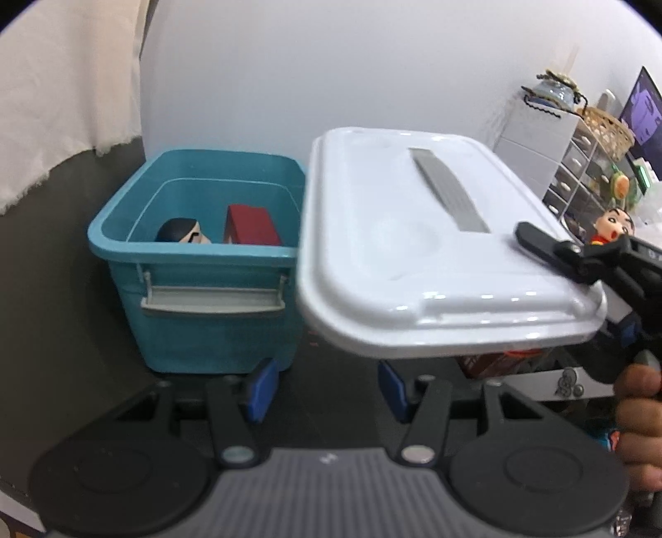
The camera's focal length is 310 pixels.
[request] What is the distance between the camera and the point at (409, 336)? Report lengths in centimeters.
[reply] roughly 12.8 cm
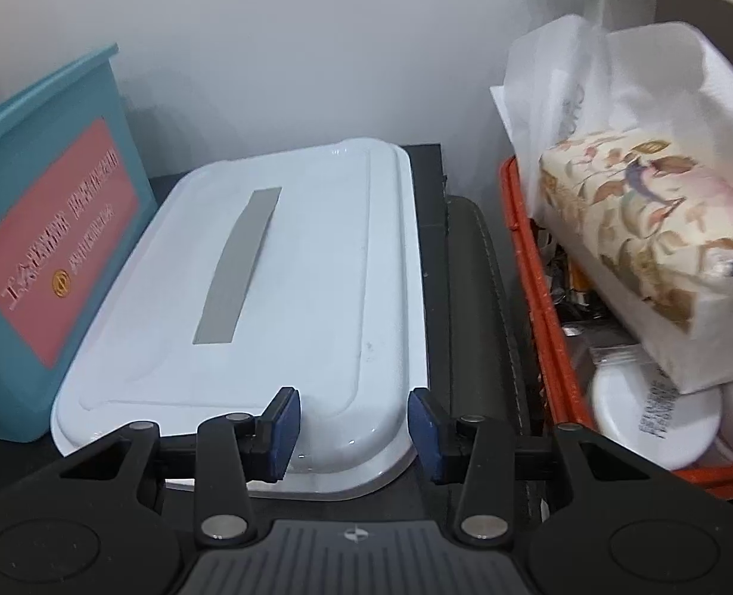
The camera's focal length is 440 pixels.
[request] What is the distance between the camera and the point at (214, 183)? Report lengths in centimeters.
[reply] roughly 32.7 cm
